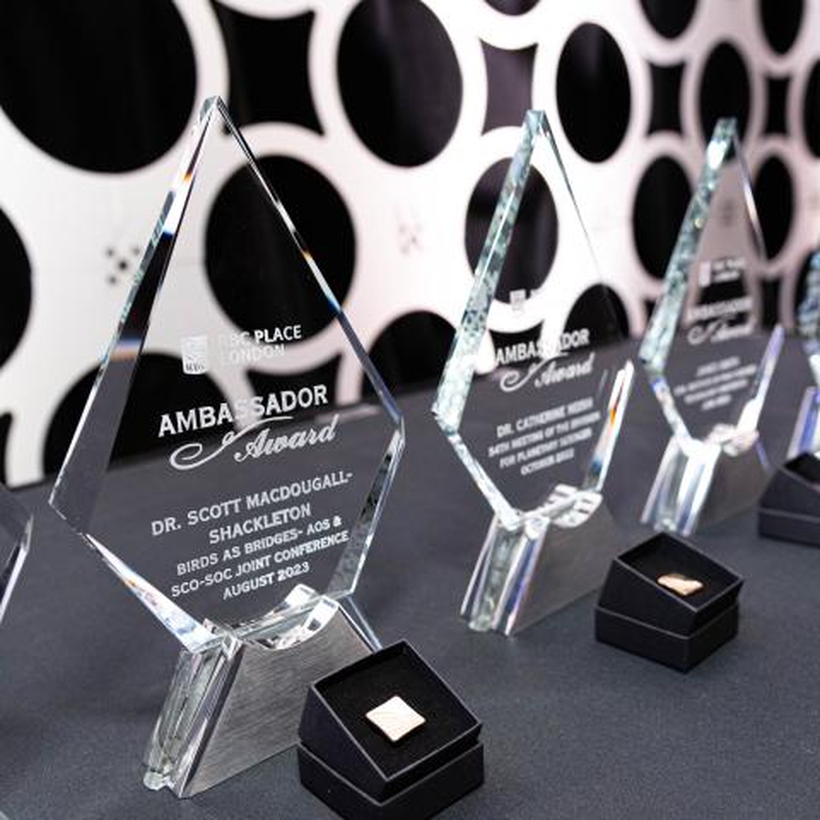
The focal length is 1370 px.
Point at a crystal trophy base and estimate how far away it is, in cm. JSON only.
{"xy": [248, 692], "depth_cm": 50.4}
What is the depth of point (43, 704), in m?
0.560
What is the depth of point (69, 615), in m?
0.644
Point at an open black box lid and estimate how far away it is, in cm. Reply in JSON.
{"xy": [364, 742], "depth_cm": 46.6}
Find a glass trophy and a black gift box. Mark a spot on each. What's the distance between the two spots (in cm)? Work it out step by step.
Glass trophy: at (231, 463), depth ≈ 50.0 cm
Black gift box: at (667, 609), depth ≈ 54.9 cm
Difference across the image ≈ 17.8 cm
Depth difference = 54.9 − 50.0 = 4.9 cm
Straight-line distance = √(difference across the image² + depth difference²) = √(17.8² + 4.9²) = 18.5 cm
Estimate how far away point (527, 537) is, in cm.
59.5
